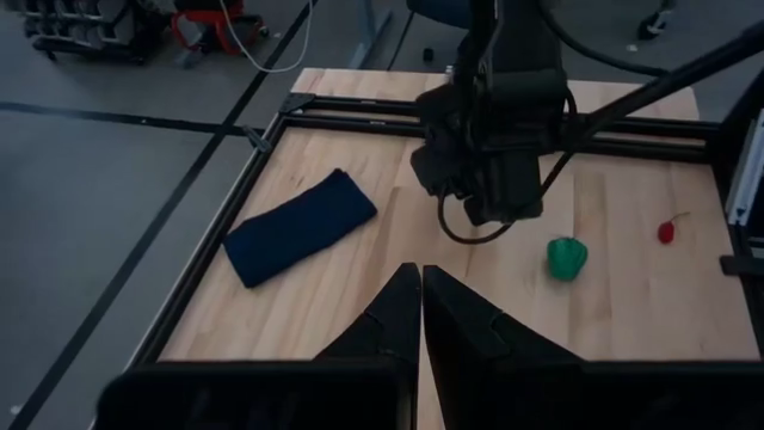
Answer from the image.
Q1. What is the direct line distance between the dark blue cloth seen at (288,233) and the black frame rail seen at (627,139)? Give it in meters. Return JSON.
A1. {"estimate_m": 0.574}

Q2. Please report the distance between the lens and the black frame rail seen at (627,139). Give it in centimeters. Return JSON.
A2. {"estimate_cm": 63.5}

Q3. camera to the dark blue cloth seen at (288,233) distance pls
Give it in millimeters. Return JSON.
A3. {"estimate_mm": 601}

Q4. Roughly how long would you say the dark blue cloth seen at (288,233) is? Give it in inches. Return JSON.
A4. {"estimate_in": 8.8}

